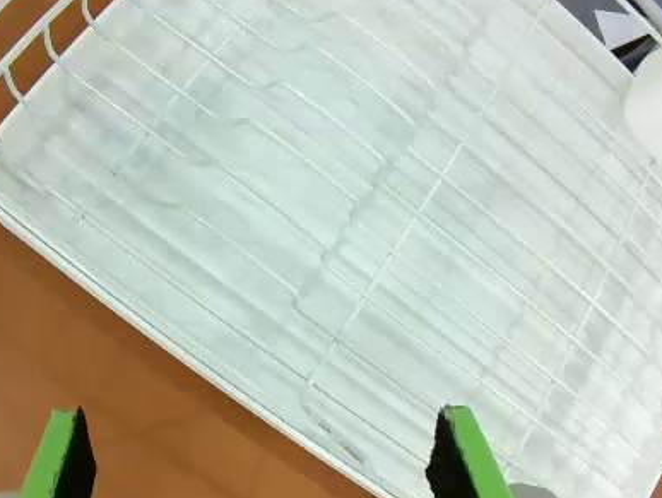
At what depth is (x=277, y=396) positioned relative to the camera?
0.991 ft

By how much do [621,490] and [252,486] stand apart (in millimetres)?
234

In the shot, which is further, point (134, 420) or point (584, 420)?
point (584, 420)

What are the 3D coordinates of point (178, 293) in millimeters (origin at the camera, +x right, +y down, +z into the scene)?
(-75, 22, 297)

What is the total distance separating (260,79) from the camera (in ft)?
1.067

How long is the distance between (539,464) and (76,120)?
321 millimetres

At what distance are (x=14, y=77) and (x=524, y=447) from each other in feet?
1.151

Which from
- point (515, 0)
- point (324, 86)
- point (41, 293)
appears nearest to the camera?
point (41, 293)

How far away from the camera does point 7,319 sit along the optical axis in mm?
280

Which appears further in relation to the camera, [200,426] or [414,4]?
[414,4]

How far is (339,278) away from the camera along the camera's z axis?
32.0 centimetres

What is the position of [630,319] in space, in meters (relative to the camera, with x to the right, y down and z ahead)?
(0.192, 0.043, 0.361)

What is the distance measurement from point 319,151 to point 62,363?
6.82 inches

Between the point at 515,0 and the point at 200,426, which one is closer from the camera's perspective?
the point at 200,426

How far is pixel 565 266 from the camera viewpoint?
35.5 centimetres

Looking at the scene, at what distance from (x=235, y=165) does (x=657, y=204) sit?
0.928 ft

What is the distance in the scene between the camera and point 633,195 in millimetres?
377

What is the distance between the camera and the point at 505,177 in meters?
0.354

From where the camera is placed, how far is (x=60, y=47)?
30.1 cm

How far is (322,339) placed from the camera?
31.2 cm

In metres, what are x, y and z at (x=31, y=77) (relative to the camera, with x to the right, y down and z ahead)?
(-0.159, -0.093, 0.296)

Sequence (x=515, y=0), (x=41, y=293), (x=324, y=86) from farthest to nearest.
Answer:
(x=515, y=0)
(x=324, y=86)
(x=41, y=293)

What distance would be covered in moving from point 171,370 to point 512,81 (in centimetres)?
26.2
